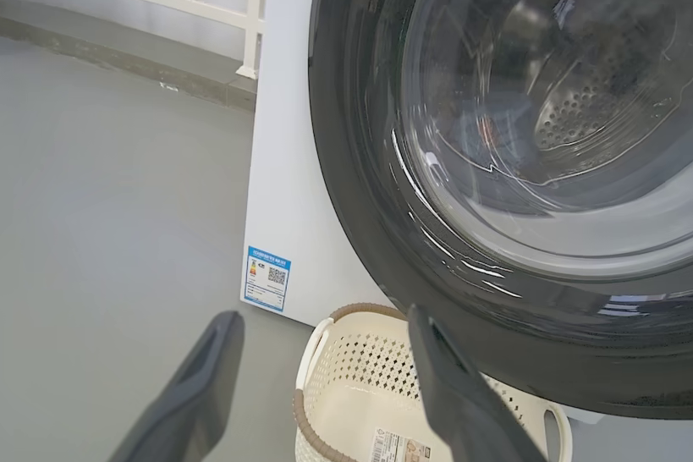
Edge to edge, how wide is the blue label sticker near (266, 266)? (in cm)

6.4 cm

